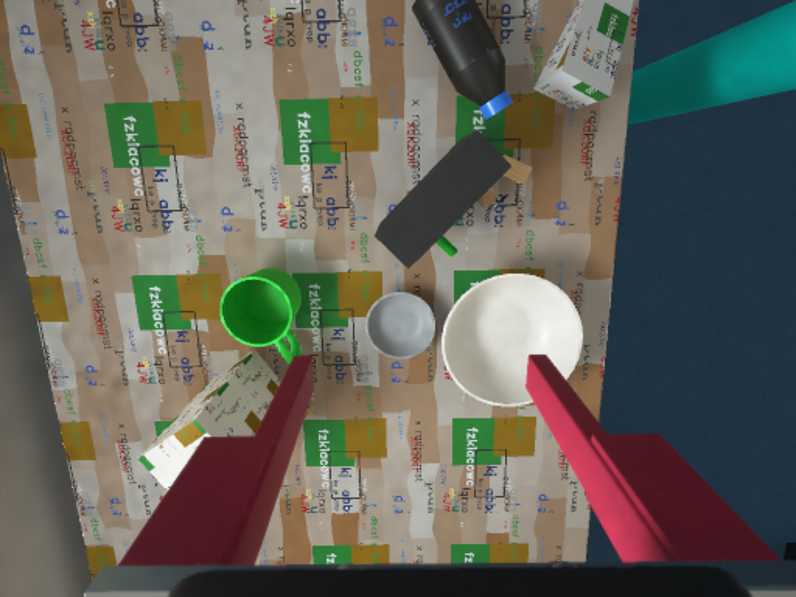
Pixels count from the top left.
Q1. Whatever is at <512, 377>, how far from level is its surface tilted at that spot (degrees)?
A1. 48°

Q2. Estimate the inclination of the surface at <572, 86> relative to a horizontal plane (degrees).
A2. 89°

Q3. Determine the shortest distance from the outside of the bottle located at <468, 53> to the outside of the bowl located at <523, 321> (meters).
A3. 0.154 metres

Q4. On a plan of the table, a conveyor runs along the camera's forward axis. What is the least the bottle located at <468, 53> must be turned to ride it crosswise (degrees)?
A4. 58°

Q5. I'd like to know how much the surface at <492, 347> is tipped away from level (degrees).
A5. 2°

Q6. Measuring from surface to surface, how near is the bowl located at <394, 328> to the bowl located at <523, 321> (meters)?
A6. 0.016 metres

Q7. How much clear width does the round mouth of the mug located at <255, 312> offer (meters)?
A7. 0.069 metres

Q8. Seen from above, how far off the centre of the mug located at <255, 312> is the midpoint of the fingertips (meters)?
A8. 0.169 metres

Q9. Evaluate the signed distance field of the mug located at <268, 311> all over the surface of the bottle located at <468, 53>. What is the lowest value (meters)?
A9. 0.258 metres

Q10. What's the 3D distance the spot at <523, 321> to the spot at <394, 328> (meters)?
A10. 0.148 metres

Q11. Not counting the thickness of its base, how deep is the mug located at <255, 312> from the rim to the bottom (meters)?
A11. 0.061 metres

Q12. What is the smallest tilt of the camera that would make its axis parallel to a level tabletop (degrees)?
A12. 75°

